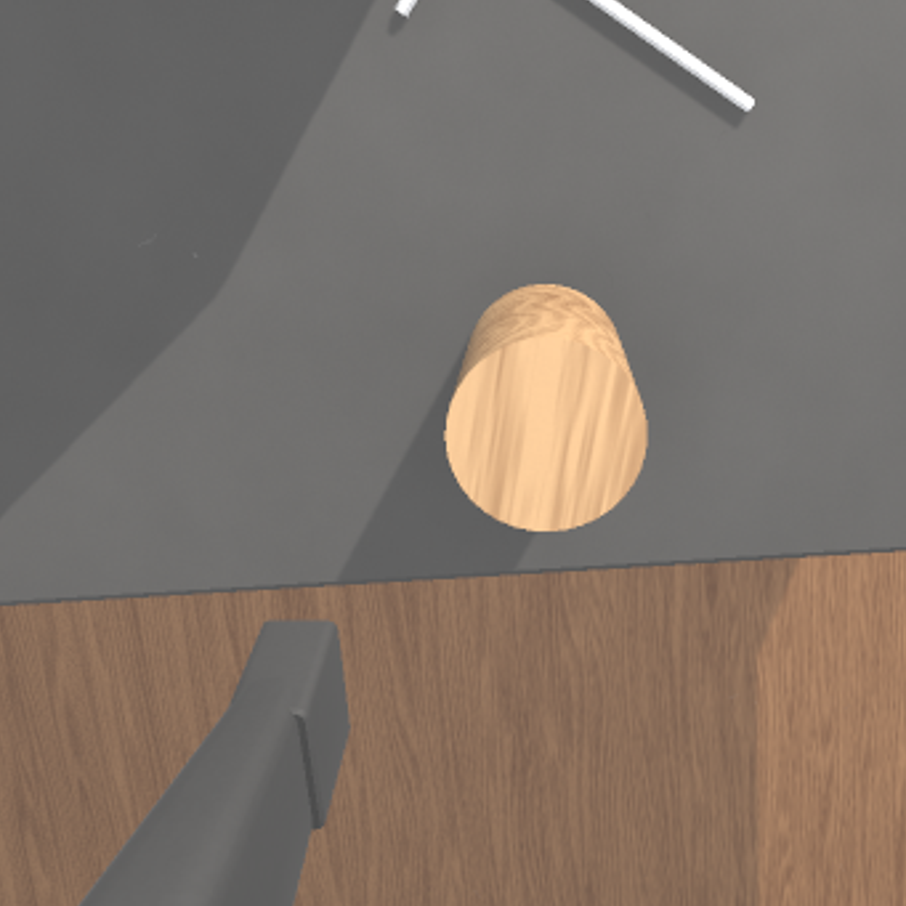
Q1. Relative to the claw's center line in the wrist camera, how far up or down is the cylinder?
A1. Up: 0.008 metres

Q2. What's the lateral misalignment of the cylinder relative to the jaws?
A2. Left: 0.017 metres

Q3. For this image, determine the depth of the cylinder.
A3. About 0.195 metres

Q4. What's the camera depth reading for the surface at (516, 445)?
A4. About 0.196 metres

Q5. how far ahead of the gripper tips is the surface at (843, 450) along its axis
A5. About 0.118 metres

